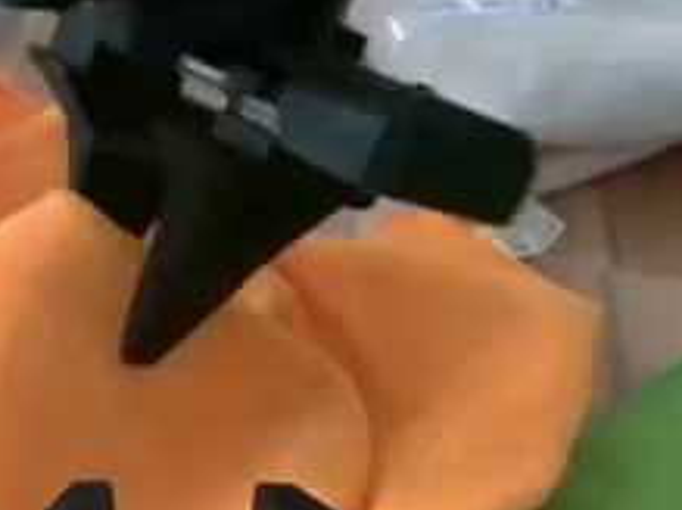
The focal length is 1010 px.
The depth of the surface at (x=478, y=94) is 0.406 metres.
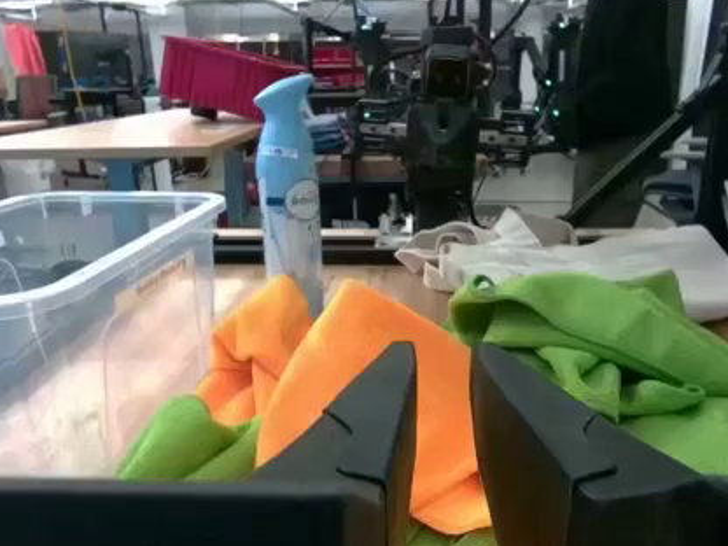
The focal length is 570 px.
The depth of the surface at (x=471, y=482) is 0.320 metres.
